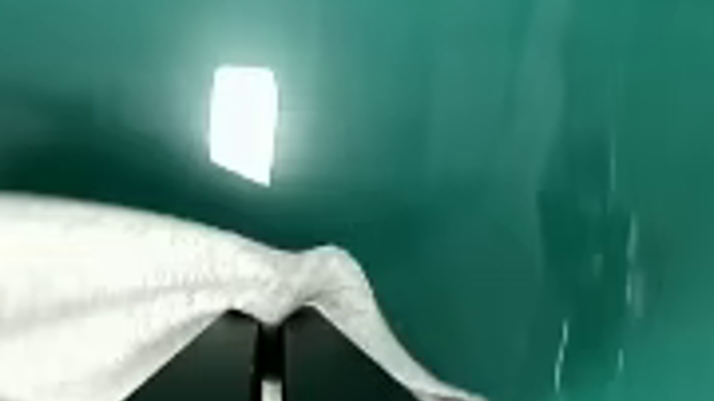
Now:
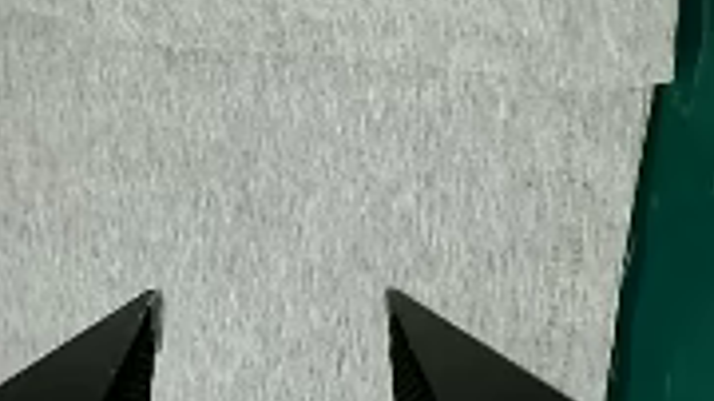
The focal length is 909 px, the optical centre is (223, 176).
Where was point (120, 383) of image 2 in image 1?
on the gripper
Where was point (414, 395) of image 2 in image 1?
on the gripper
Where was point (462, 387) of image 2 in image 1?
on the gripper
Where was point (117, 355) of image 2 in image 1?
on the gripper
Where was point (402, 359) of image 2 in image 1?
on the gripper
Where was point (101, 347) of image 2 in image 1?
on the gripper
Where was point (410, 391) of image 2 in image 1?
on the gripper
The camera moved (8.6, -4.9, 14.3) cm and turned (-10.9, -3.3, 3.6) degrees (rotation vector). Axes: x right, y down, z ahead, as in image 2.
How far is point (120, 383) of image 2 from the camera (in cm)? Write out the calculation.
Same point in image 1: it moves with the camera, so can't triangulate
Depth ≈ 13.7 cm
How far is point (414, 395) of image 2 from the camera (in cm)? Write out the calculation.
Same point in image 1: it moves with the camera, so can't triangulate
Depth ≈ 14.3 cm
